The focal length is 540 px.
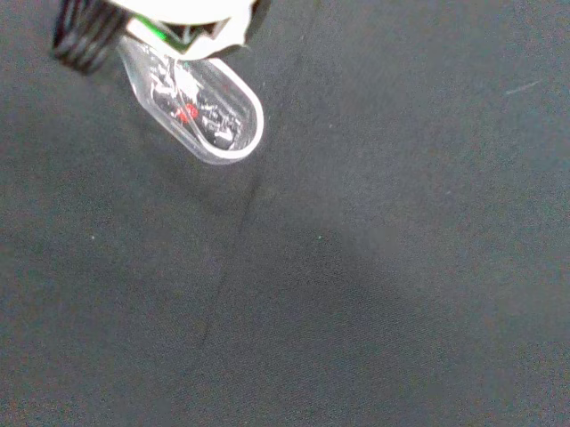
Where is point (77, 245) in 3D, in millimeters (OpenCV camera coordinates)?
(-82, 12, 214)

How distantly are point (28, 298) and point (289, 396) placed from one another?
109mm

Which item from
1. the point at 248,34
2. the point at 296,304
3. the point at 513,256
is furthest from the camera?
the point at 513,256

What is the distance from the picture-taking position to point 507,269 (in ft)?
0.93

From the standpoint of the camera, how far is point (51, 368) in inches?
7.83

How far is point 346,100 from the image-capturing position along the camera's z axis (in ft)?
0.91

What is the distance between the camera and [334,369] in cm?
23.5

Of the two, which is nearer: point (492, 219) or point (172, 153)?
point (172, 153)

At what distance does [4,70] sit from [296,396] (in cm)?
17.9

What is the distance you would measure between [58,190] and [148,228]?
37 millimetres

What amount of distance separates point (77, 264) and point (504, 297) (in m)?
0.20

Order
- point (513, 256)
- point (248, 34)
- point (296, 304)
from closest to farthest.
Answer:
point (296, 304) < point (248, 34) < point (513, 256)

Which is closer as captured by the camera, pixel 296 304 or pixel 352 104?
pixel 296 304

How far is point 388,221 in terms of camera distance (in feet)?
0.87

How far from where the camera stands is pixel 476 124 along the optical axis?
0.30 meters

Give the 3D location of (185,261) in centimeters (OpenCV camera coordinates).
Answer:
(-4.2, 2.0, 22.7)

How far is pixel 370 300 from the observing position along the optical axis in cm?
25.1

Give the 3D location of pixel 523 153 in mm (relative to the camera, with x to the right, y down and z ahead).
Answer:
(133, -35, 310)

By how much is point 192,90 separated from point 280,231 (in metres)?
0.07

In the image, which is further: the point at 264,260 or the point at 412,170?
the point at 412,170

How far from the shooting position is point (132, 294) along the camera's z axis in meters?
0.22

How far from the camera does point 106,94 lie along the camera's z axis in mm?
235

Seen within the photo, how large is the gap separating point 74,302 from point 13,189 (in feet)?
0.16
